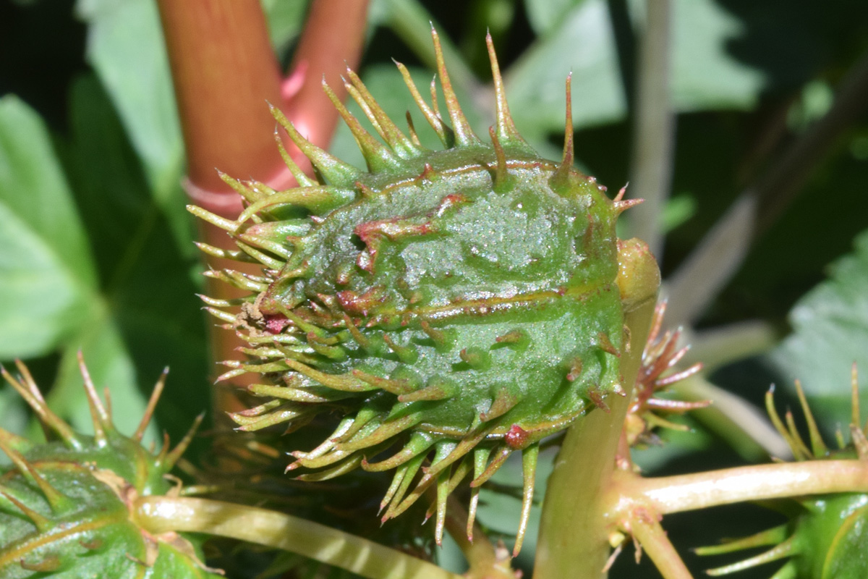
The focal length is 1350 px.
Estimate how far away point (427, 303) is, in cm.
7.1
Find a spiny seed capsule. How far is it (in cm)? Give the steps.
Location: (430, 300)
Edge pixels: (221, 318), (655, 270)
Size in the image = sqrt((655 - 221)**2 + (318 - 270)**2) = 437 px
Actual size ~ 2.3 cm
Distance from the camera = focal length * actual size / size in the image = 1350 * 2.3 / 437 = 7.1 cm
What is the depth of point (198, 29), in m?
0.080
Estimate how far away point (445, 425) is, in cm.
7.1
